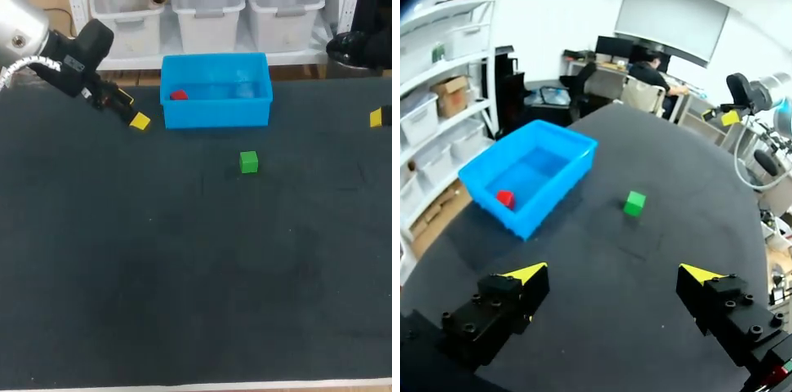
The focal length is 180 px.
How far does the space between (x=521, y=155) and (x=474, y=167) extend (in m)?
0.131

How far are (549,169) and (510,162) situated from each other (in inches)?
3.70

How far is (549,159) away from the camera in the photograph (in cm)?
39.7

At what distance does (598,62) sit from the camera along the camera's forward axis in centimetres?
233.7

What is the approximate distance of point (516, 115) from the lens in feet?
4.923

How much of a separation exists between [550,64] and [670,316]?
2711 millimetres

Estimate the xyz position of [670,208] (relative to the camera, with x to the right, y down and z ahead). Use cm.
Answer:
(15.9, 2.6, 35.6)

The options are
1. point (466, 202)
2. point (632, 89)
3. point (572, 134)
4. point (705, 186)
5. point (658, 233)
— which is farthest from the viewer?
point (632, 89)

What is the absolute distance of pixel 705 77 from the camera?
6.412 ft

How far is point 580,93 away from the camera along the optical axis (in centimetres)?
113.0

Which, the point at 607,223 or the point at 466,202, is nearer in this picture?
the point at 607,223

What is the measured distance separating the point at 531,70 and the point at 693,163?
7.225 ft

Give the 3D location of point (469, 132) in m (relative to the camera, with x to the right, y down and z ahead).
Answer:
(-1.018, -0.507, 1.093)

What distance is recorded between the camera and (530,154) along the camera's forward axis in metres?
0.401

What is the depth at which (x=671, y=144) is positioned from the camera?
1.848ft

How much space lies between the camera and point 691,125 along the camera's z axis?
231.4 cm

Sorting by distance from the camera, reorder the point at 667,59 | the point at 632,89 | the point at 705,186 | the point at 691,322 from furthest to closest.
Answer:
1. the point at 667,59
2. the point at 632,89
3. the point at 705,186
4. the point at 691,322

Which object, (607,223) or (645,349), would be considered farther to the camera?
(607,223)

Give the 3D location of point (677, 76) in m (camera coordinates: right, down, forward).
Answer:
(1.240, -1.931, 2.154)

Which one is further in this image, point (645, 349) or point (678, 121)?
point (678, 121)

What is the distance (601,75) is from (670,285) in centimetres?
318.3

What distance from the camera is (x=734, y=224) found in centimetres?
35.2

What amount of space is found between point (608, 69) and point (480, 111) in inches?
71.57
